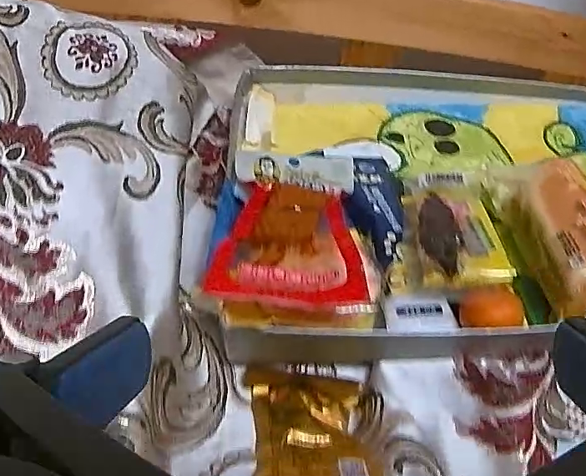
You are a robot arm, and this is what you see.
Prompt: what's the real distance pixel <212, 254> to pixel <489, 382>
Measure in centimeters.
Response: roughly 16.7 centimeters

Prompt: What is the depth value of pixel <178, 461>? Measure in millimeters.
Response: Looks like 289 millimeters.

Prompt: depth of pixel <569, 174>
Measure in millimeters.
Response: Close to 372 millimeters.

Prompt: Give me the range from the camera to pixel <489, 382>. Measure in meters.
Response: It's 0.329 meters away.

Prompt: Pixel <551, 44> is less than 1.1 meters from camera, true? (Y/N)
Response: Y

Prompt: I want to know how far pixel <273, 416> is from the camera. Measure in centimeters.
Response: 32.0 centimeters, roughly.

